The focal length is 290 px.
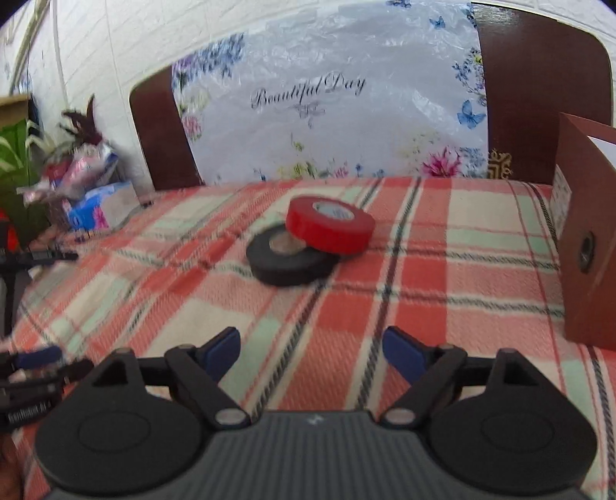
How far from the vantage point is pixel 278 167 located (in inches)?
16.29

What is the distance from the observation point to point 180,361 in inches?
3.12

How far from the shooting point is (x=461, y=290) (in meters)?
0.175

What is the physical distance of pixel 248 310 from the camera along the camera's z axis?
0.199m

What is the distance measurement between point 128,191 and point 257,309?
42.9cm

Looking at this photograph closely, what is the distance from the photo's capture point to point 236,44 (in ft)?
1.009

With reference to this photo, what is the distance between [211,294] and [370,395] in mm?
148

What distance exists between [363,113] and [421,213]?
0.530ft

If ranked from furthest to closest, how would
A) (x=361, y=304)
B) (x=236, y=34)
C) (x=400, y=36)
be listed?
(x=236, y=34), (x=400, y=36), (x=361, y=304)

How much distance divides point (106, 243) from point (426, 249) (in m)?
0.435

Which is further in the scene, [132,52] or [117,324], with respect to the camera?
[132,52]

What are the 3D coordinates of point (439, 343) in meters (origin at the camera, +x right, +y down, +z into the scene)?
(0.071, 0.044, 0.149)

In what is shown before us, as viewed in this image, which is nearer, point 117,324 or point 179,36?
point 117,324

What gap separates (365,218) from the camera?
22.5 centimetres

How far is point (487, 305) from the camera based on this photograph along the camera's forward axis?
161 mm

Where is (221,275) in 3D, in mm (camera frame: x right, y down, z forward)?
(-79, 8, 236)

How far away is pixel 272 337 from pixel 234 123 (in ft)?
1.151

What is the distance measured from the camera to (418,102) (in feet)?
0.950

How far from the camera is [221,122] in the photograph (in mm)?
391

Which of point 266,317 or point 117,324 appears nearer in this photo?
point 266,317

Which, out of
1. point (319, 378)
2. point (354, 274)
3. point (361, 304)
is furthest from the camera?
point (354, 274)

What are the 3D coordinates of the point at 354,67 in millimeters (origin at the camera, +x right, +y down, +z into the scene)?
(47, -244, 288)

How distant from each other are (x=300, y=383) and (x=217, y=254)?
0.165m
